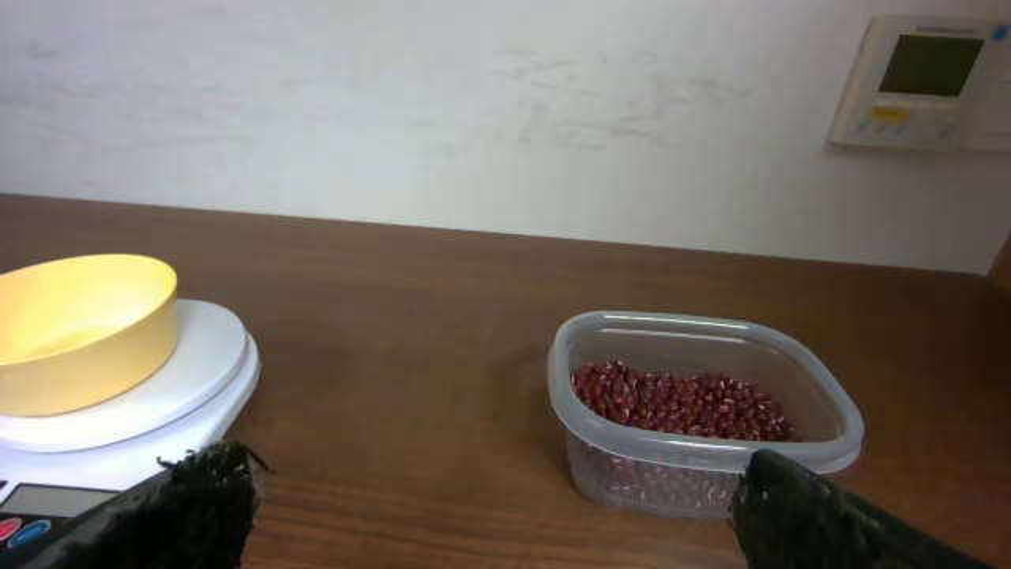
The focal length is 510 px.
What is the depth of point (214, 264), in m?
0.518
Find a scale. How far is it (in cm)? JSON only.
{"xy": [82, 452], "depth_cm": 27.3}
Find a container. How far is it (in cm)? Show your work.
Location: (648, 471)
Edge pixels: (553, 406), (863, 428)
Size in pixels = √((863 - 553)² + (428 - 406)²) = 311 px
True size ≈ 15.7 cm
Depth = focal length · true size / size in pixels = 510 · 15.7 / 311 = 25.7 cm
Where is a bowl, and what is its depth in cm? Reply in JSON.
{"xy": [86, 305], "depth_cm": 34.0}
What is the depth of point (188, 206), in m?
0.640
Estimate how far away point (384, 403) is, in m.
0.357
